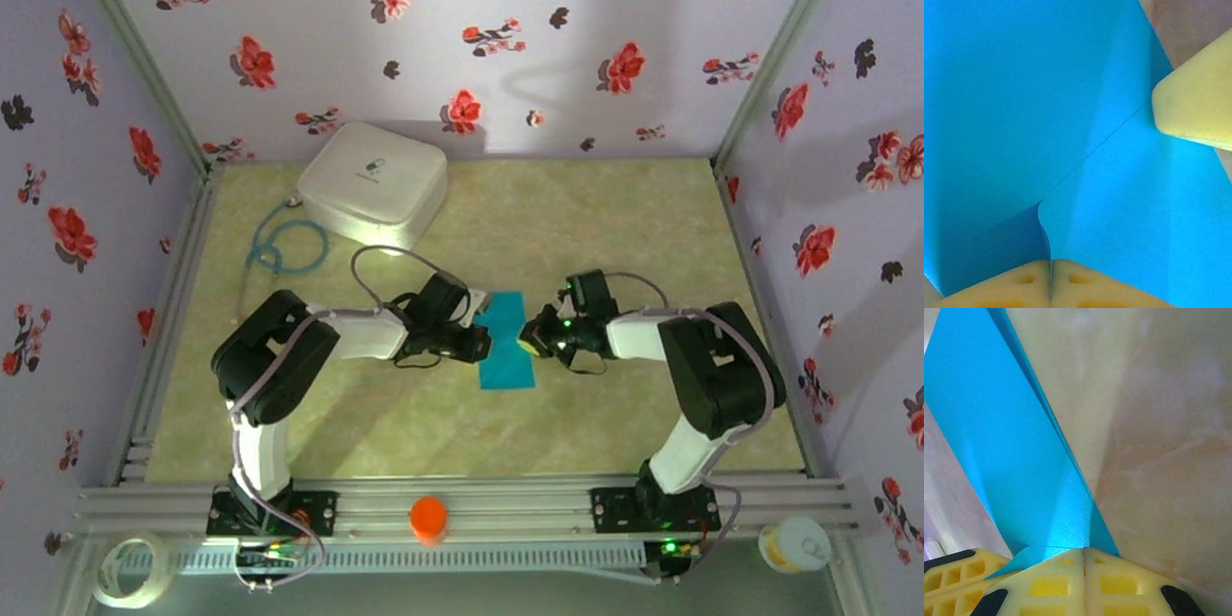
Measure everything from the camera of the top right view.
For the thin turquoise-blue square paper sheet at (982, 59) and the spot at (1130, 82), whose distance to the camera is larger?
spot at (1130, 82)
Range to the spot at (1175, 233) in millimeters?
124
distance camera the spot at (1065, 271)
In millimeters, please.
84
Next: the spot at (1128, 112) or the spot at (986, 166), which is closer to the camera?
spot at (986, 166)
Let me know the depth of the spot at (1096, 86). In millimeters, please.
109
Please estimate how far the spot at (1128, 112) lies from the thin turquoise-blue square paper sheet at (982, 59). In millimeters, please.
48
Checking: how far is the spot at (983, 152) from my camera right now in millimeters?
89
